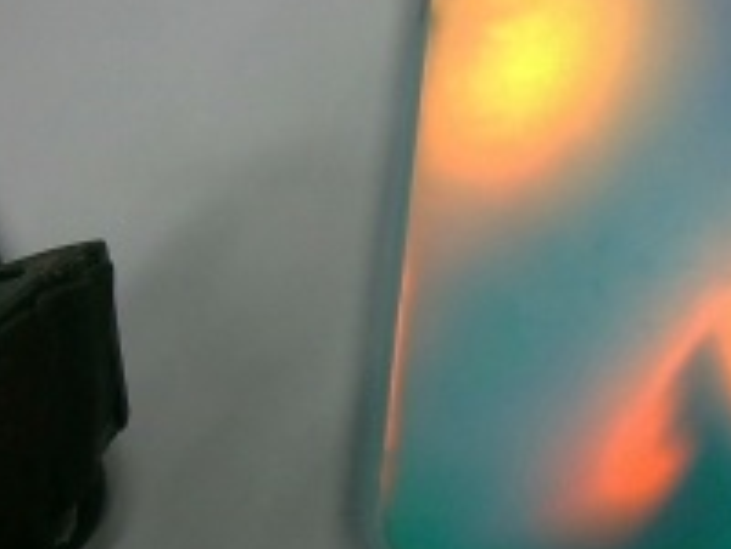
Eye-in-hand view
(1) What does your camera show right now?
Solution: A flat, shiny object with blurry teal, orange and yellow colours lies on a plain surface, with a dark piece of the gripper at the left edge.
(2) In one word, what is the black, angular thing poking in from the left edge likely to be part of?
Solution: Gripper
(3) Which one is farther, camera-wise: the spot at 49,23 or the spot at 546,232? Return JSON.
Solution: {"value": "spot at 49,23"}
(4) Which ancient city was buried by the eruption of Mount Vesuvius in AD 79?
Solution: Pompeii
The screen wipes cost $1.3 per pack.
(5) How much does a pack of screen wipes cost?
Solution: A pack of screen wipes costs $1.3.
(6) Give the depth of the iridescent orange-teal phone case at 623,206 relative to the camera. Answer in mm. Return JSON.
Solution: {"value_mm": 134}
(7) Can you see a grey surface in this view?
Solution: Yes, a plain grey surface fills much of the view.
